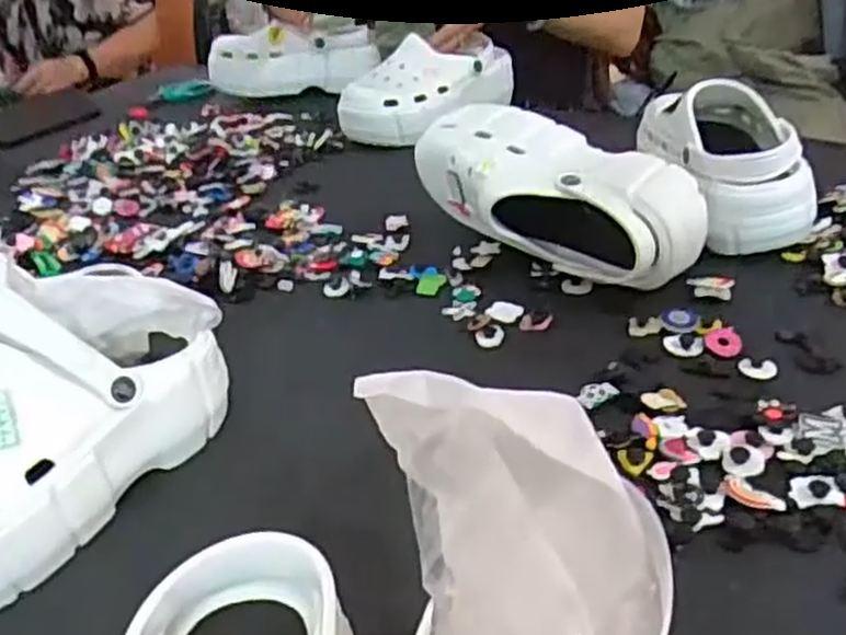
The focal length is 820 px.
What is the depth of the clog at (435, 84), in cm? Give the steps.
Opposite edges: (339, 126), (509, 53)
Actual size ≈ 23.7 cm
Size in the image = √((509 − 339)² + (126 − 53)²) = 185 px
Depth = focal length × actual size / size in the image = 820 × 23.7 / 185 = 105.0 cm
